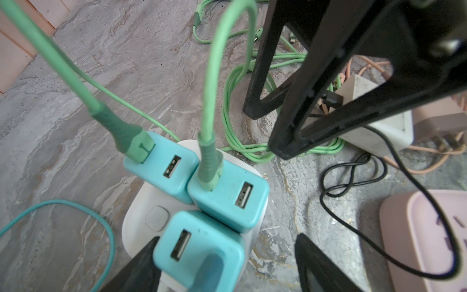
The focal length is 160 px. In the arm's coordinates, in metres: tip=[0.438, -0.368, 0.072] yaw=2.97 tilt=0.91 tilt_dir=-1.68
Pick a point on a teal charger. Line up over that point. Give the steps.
Teal charger: pixel (169, 165)
Going straight down, the gripper lands at: (227, 244)
Error right in the image ≈ -0.031 m
Error up in the image ≈ 0.038 m
Image right, in the arm's axes = (cos(yaw), sin(yaw)) = (cos(2.97), sin(2.97)) = (-0.985, 0.171)
Image up, in the arm's axes = (-sin(yaw), cos(yaw)) = (-0.171, -0.985)
Move = error right · image right + error up · image up = -0.031 · (-0.985, 0.171) + 0.038 · (-0.171, -0.985) = (0.024, -0.043) m
Goal = tip + move = (0.438, -0.368) + (0.024, -0.043) = (0.462, -0.411) m
Distance to move = √(0.024² + (-0.043)²) = 0.049 m
Lined up to begin with (within 0.02 m)? 0.049 ≥ 0.02, so no
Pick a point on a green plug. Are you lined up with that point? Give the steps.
Green plug: pixel (135, 144)
Going straight down, the gripper lands at: (227, 244)
Error right in the image ≈ -0.043 m
Error up in the image ≈ 0.043 m
Image right, in the arm's axes = (cos(yaw), sin(yaw)) = (cos(2.97), sin(2.97)) = (-0.985, 0.171)
Image up, in the arm's axes = (-sin(yaw), cos(yaw)) = (-0.171, -0.985)
Move = error right · image right + error up · image up = -0.043 · (-0.985, 0.171) + 0.043 · (-0.171, -0.985) = (0.035, -0.050) m
Goal = tip + move = (0.438, -0.368) + (0.035, -0.050) = (0.473, -0.418) m
Distance to move = √(0.035² + (-0.050)²) = 0.061 m
Lined up (within 0.02 m)? 0.061 ≥ 0.02, so no
